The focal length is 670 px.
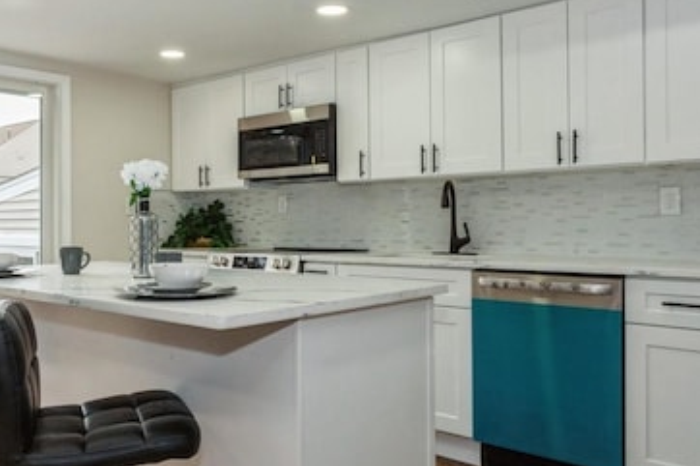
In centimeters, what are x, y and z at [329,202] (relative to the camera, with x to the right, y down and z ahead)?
(-15, -21, 450)

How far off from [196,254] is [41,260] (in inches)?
40.4

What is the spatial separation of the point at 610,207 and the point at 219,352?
91.6 inches

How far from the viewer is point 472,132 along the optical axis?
3.49 m

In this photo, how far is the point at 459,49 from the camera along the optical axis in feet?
11.6

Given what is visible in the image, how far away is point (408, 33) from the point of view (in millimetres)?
3743

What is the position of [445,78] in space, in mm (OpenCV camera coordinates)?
(488, -806, 3594)

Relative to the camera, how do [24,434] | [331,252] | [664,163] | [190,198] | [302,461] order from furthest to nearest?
[190,198] → [331,252] → [664,163] → [302,461] → [24,434]

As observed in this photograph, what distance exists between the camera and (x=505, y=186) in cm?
373

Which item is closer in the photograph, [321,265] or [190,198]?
[321,265]

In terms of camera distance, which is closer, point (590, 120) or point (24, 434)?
point (24, 434)

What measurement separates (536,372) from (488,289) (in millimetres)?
408

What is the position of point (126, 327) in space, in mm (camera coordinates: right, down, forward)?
(-703, 298, 2040)

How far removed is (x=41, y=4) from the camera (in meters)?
3.12

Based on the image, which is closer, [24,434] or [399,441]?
[24,434]

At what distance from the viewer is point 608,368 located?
109 inches

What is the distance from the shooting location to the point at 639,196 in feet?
10.9

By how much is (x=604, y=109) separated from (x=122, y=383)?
2335 millimetres

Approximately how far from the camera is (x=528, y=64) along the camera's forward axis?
330 cm

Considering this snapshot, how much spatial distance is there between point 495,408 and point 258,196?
2503mm

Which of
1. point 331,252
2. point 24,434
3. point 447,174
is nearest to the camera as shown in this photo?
point 24,434

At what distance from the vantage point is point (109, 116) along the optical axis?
456 cm

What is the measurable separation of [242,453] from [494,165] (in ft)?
7.08
